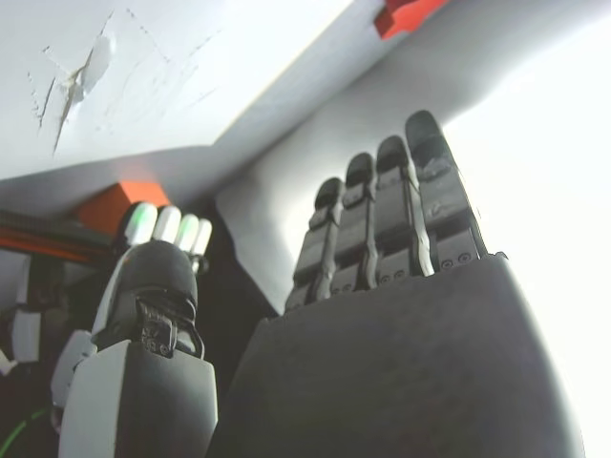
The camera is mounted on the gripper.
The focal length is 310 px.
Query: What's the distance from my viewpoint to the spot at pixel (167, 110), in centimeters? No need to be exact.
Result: roughly 21 cm
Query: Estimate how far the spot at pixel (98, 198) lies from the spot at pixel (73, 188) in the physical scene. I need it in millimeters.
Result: roughly 48 mm
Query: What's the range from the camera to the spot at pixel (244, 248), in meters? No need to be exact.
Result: roughly 0.55 m
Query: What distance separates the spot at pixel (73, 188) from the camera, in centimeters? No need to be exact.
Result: roughly 25 cm
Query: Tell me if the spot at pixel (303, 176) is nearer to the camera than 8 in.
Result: no
